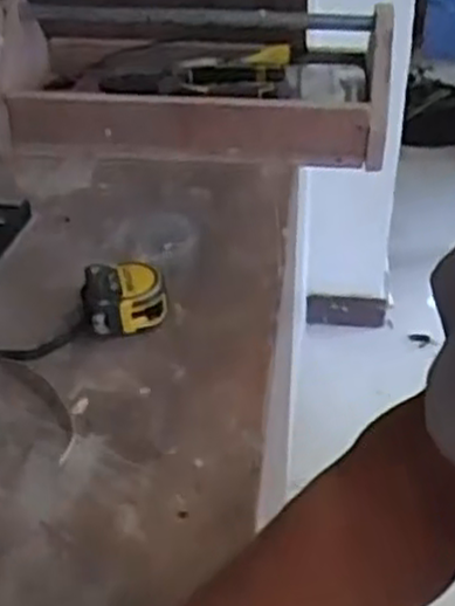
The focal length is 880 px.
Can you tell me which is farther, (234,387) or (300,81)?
(300,81)

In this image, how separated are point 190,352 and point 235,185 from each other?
26.9 cm

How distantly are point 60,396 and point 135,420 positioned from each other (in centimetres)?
6.2

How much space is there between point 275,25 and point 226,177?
0.191 metres

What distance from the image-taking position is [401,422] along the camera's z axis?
0.463 m

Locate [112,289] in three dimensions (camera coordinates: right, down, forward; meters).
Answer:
(-0.095, -0.011, 0.733)

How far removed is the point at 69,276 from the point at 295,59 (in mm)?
461

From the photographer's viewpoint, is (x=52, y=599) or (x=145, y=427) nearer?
(x=52, y=599)

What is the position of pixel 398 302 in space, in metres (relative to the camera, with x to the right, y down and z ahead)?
(0.427, 0.000, 2.208)

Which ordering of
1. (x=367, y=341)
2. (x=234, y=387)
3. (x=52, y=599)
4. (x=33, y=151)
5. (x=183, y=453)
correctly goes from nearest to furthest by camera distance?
(x=52, y=599), (x=183, y=453), (x=234, y=387), (x=33, y=151), (x=367, y=341)

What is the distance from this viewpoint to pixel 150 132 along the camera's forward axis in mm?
976

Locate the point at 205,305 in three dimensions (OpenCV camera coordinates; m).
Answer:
(-0.020, 0.003, 0.788)

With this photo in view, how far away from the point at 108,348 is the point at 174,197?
9.89 inches

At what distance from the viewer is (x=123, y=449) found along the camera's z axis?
64.4 centimetres

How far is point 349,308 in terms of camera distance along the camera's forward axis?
85.43 inches

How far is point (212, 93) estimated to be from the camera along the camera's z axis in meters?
0.977

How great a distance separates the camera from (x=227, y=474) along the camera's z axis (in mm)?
617

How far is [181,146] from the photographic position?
98.0 cm

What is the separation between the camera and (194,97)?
3.191 feet

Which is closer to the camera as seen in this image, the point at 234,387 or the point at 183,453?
the point at 183,453

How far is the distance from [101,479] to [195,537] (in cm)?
8.5

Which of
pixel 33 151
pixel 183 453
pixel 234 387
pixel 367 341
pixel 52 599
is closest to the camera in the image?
pixel 52 599

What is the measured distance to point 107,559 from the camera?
22.21 inches
